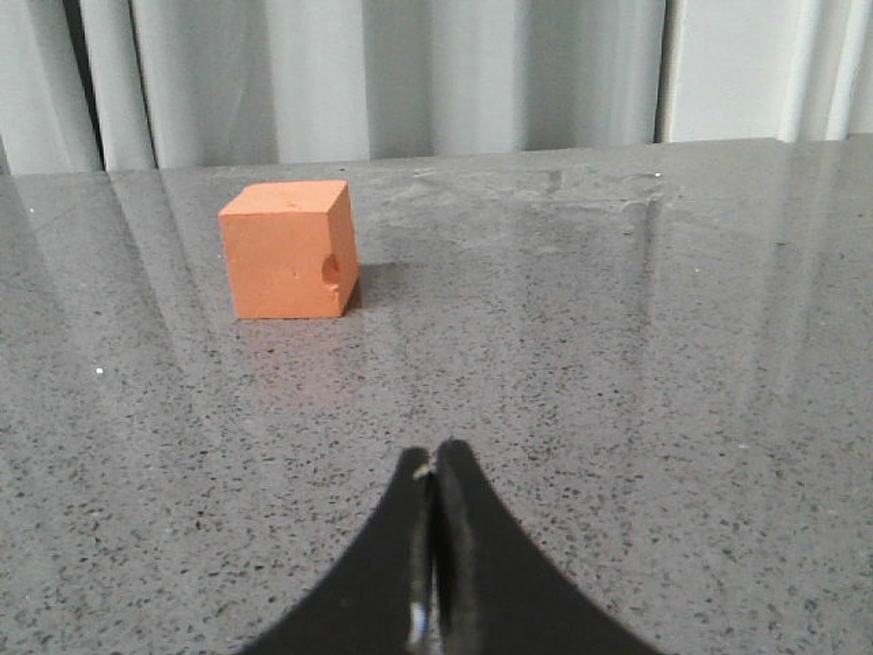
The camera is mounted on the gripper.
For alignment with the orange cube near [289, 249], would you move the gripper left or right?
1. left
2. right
1.
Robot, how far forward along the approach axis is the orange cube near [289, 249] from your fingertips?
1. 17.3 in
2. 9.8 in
2.
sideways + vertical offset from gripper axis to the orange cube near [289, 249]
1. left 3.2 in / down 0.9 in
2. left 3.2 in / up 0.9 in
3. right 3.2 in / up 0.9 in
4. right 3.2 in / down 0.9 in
1.
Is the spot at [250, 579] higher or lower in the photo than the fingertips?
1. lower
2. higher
1.
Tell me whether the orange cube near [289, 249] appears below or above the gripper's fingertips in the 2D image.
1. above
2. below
1.
